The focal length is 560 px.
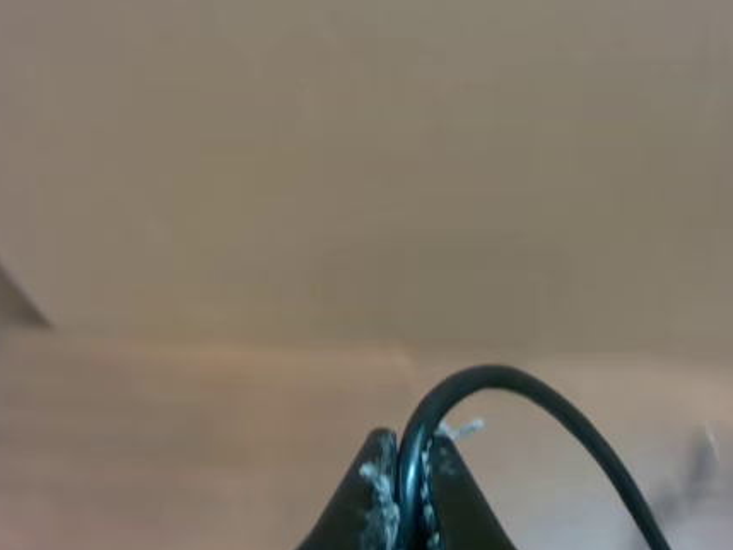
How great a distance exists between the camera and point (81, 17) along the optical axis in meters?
0.424

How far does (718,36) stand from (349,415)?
0.440m

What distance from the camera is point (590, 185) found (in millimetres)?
435

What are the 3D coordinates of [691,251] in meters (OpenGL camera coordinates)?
(0.286, 0.020, -0.463)

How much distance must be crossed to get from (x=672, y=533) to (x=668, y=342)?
0.194 metres

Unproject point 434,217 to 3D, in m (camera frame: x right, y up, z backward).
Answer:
(0.061, 0.051, -0.488)

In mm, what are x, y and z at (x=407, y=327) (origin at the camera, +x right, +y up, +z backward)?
(45, -56, -596)

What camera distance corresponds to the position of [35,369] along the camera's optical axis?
658mm

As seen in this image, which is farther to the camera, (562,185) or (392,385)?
(392,385)

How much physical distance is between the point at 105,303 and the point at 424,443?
645 millimetres

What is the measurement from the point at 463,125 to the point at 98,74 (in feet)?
0.954

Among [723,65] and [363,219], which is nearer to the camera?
[723,65]

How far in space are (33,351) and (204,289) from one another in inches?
9.17

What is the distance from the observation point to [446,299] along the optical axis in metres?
0.556

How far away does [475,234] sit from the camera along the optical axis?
1.619ft

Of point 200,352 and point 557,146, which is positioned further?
point 200,352

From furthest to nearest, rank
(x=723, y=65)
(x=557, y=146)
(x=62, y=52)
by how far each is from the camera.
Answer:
(x=62, y=52) → (x=557, y=146) → (x=723, y=65)

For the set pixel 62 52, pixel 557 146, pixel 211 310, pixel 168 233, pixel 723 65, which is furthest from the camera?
pixel 211 310

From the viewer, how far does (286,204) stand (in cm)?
50.8

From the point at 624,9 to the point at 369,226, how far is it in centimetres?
26.6

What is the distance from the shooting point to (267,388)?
1.940 ft

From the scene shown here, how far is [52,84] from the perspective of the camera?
1.542ft

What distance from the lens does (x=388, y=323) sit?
597 millimetres
